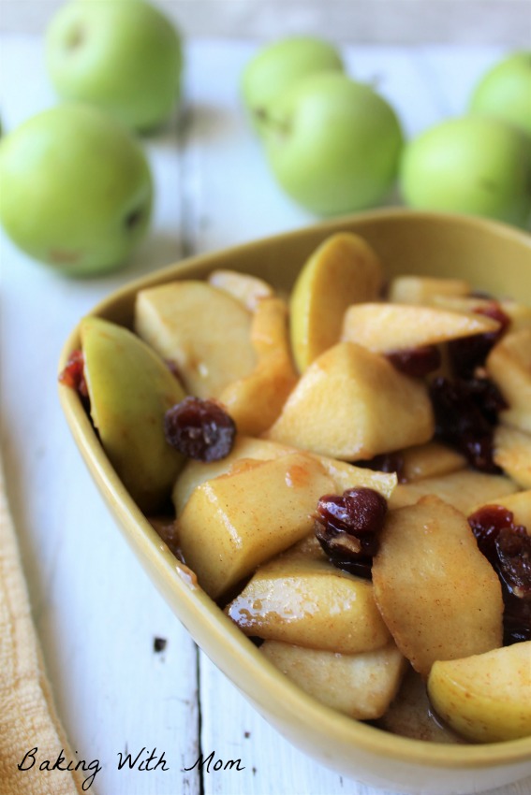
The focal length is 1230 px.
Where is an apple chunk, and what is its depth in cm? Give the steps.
Position in the image: (436, 585)
Edges: (412, 506), (457, 657)
Size in pixels = sqrt((457 - 412)**2 + (657 - 506)**2) = 158 px
True size ~ 4.1 cm
Depth = focal length * true size / size in pixels = 1230 * 4.1 / 158 = 31.9 cm
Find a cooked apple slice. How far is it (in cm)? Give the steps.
Position in the image: (131, 408)
Edges: (105, 320), (159, 505)
Size in pixels = sqrt((159 - 105)**2 + (505 - 320)**2) = 193 px
True size ~ 5.5 cm
Depth = focal length * true size / size in pixels = 1230 * 5.5 / 193 = 35.1 cm
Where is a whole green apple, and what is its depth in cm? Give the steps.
Position in the image: (333, 143)
Edges: (298, 83), (369, 205)
Size in pixels = sqrt((369 - 298)**2 + (205 - 83)**2) = 141 px
True size ~ 5.7 cm
Depth = focal length * true size / size in pixels = 1230 * 5.7 / 141 = 49.7 cm
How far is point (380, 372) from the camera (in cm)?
36.6
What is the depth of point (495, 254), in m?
0.437
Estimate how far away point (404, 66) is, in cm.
62.3
